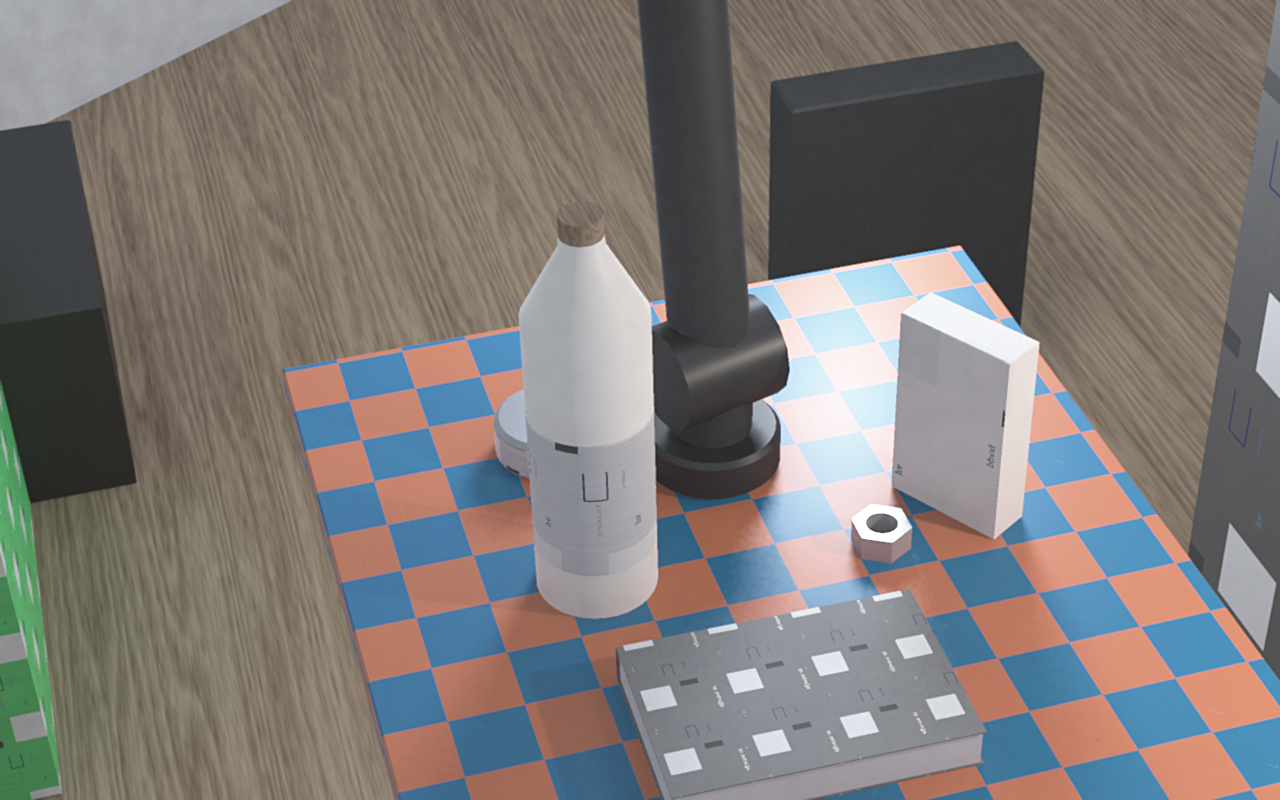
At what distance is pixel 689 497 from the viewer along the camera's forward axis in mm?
1715

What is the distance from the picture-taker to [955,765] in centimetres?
148.5

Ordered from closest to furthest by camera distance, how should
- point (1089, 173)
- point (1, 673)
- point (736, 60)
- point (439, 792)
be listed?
point (439, 792) < point (1, 673) < point (1089, 173) < point (736, 60)

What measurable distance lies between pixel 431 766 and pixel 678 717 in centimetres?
16.7

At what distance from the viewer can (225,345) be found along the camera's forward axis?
348.3 cm

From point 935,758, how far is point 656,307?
0.569 metres

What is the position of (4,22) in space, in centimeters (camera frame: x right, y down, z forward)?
(-108.9, -64.7, 388.8)

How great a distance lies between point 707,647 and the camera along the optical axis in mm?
1541

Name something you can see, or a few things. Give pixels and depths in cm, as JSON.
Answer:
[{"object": "book", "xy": [800, 704], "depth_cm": 149.5}, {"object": "box", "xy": [963, 414], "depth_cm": 162.7}]

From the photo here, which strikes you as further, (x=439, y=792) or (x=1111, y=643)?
(x=1111, y=643)

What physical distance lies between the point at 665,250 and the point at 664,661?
30.1 cm

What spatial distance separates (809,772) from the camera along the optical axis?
145.3cm

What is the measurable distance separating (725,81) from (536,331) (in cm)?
23.0

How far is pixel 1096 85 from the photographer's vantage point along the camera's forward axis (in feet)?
13.317

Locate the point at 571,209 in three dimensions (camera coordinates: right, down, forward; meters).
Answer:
(-0.044, -0.123, 1.462)

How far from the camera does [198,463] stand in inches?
128.00

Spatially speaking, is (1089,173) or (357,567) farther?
(1089,173)

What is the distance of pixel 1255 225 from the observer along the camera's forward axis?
6.717 ft
